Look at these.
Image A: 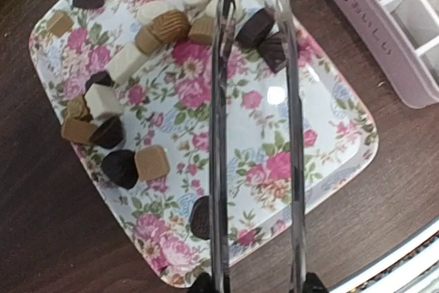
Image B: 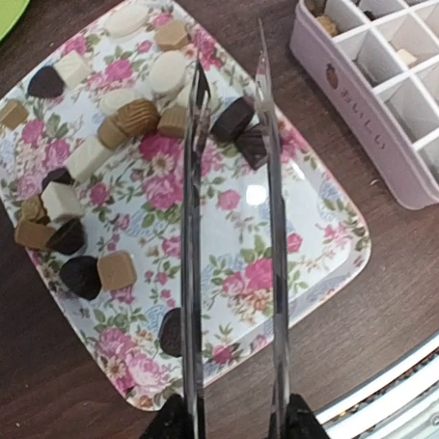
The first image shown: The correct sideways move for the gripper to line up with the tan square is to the left.
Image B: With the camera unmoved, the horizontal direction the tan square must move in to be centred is right.
